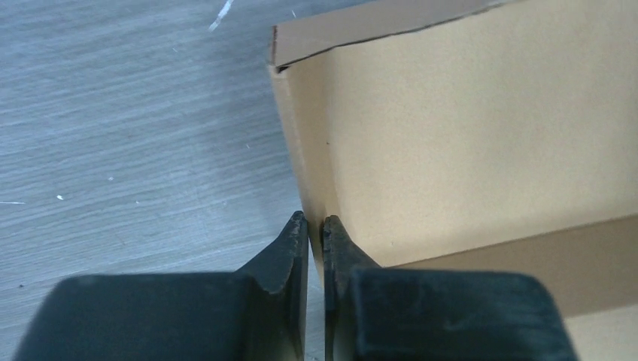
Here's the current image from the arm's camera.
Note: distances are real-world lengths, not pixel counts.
Euclidean pixel (25, 176)–pixel (356, 43): 224 millimeters
pixel (25, 176) range from camera: 207 millimeters
pixel (356, 43) depth: 182 millimeters
closest to lens, pixel (557, 347) or pixel (159, 235): Pixel (557, 347)
distance camera to pixel (433, 201): 223 millimeters
pixel (33, 112) depth: 197 millimeters
pixel (433, 201) → pixel (557, 347) length: 202 millimeters
